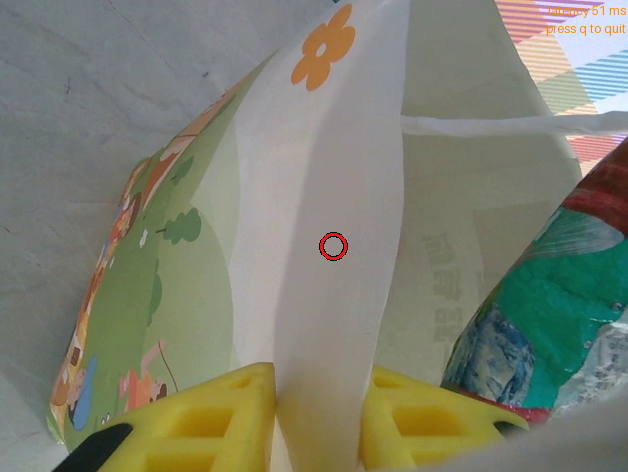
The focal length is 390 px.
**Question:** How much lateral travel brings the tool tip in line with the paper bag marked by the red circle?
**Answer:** Right: 5 millimetres

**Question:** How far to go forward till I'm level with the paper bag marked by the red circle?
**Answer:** 9 millimetres

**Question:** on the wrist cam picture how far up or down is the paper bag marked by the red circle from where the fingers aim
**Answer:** Up: 32 millimetres

